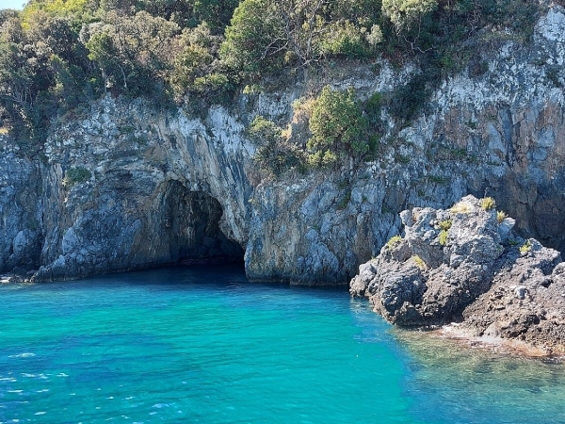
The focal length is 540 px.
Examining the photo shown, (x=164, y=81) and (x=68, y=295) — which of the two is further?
(x=164, y=81)

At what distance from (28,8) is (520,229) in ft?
178

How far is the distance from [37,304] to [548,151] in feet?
108

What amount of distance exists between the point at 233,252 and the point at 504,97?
2794 centimetres

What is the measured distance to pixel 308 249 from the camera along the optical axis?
35704 millimetres

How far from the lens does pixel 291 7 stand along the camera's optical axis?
3865cm

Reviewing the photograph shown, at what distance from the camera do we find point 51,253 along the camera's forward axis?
42333 mm

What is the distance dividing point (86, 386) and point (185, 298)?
14.4 metres

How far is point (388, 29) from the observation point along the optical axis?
1477 inches

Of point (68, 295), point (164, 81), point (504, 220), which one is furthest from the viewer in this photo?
point (164, 81)

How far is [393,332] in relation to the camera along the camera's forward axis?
24.5 m

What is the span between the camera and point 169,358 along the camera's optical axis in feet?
71.2

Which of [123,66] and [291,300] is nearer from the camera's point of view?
[291,300]

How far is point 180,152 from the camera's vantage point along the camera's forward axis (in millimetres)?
41797

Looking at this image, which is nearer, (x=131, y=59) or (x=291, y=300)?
(x=291, y=300)

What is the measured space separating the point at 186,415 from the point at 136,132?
29.4 m

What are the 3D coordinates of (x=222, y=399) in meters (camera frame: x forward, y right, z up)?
(17.71, -1.96, -6.17)

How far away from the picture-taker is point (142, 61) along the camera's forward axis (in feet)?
139

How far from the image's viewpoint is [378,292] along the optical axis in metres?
28.4

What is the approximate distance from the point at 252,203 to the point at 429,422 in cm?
2416

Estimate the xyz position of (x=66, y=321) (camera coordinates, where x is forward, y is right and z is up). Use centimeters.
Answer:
(2767, -1107, -562)

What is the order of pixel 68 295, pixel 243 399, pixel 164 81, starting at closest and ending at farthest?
pixel 243 399
pixel 68 295
pixel 164 81

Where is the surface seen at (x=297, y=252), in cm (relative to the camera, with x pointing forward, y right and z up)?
(3624, 98, -276)
